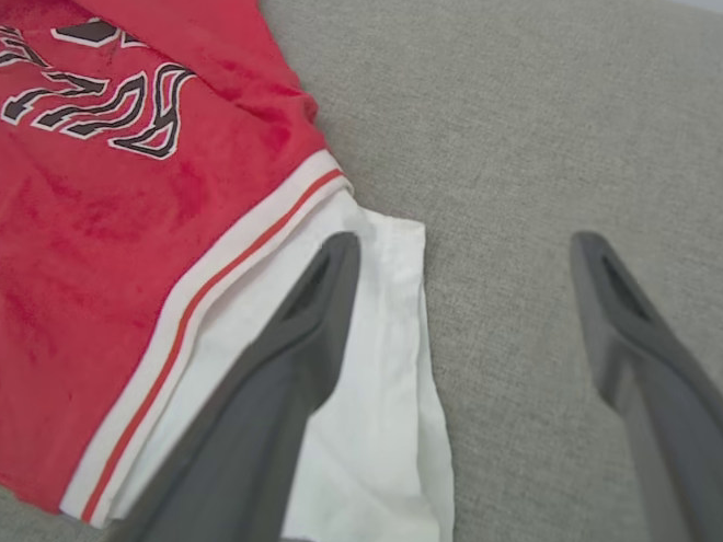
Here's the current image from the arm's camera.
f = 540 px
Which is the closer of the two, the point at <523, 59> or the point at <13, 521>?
point at <13, 521>

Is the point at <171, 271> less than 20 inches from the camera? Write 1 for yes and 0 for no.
1

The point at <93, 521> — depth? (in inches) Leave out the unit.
8

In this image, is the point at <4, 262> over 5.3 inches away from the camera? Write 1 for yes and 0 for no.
1

